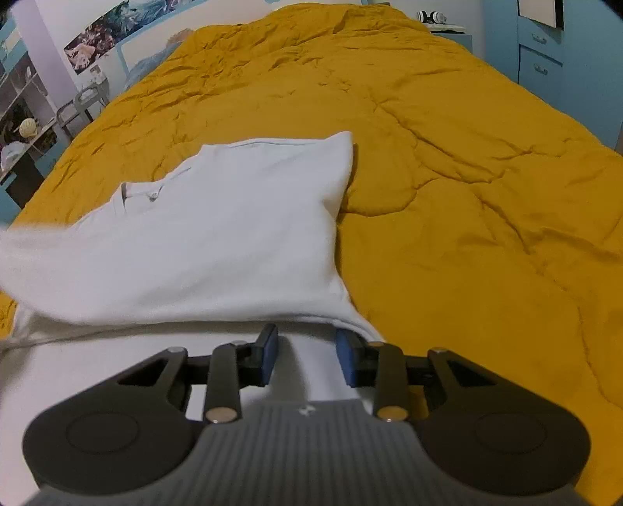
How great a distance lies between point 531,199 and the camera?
180 mm

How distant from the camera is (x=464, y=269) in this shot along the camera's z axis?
16.6 centimetres

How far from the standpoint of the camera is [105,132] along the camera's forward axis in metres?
0.86

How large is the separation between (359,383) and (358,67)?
598 millimetres

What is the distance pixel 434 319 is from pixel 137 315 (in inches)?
7.25

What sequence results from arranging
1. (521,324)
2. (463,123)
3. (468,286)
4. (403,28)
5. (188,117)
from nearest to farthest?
1. (521,324)
2. (468,286)
3. (463,123)
4. (188,117)
5. (403,28)

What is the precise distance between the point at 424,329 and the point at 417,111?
28.2cm

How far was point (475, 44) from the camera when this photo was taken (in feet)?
4.17

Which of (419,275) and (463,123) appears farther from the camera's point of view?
(463,123)

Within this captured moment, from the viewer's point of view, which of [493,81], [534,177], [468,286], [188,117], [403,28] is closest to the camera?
[468,286]

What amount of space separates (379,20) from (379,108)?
941mm

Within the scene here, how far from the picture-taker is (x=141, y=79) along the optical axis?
1061 millimetres

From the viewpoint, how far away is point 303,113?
381 millimetres

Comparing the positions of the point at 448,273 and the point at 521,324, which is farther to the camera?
the point at 448,273

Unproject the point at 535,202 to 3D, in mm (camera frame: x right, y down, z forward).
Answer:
(181, -48, 177)

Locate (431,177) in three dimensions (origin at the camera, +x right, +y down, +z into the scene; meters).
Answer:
(0.106, -0.074, 0.230)

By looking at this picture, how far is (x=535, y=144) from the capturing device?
22.4cm

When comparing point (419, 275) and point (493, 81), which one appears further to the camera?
point (493, 81)

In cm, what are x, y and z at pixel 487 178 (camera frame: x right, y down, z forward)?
(15.4, -7.3, 21.0)

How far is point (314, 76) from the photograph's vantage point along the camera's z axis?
0.51 metres

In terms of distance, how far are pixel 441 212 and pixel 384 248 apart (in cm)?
5.7

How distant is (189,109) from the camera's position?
598 mm

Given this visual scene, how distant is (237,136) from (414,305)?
34.6cm
